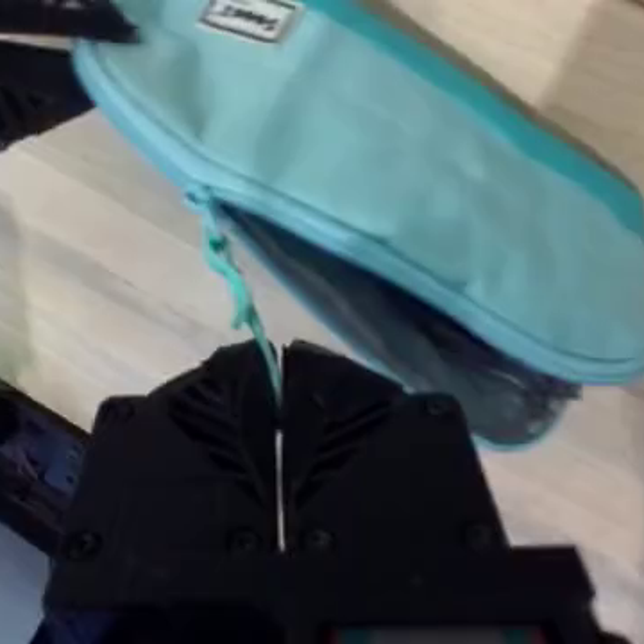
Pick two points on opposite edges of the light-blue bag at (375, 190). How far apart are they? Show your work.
Actual size: about 10.0 cm
Edge pixels: (304, 299), (455, 69)
Apparent size = sqrt((455 - 304)^2 + (299 - 69)^2) = 275 px
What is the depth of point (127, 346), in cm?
41.2
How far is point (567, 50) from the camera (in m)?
0.24
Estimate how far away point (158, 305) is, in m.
0.38
